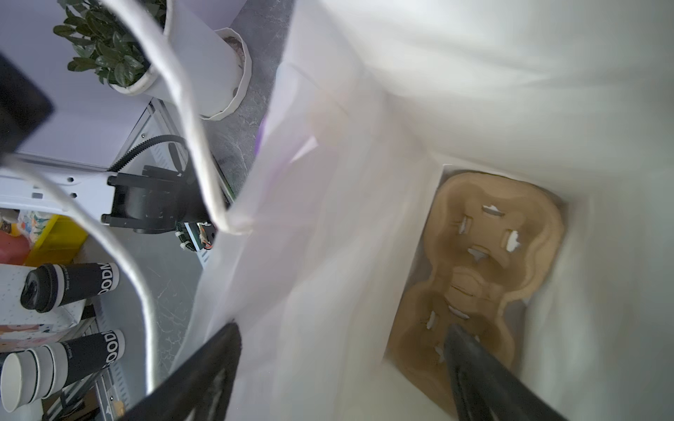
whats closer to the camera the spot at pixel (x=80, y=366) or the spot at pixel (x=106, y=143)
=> The spot at pixel (x=80, y=366)
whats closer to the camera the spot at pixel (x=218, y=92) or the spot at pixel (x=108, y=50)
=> The spot at pixel (x=108, y=50)
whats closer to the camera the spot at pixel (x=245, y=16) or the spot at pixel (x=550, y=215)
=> The spot at pixel (x=550, y=215)
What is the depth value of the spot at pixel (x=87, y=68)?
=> Approximately 312 millimeters
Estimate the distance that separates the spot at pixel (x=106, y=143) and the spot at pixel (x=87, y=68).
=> Approximately 331 millimeters
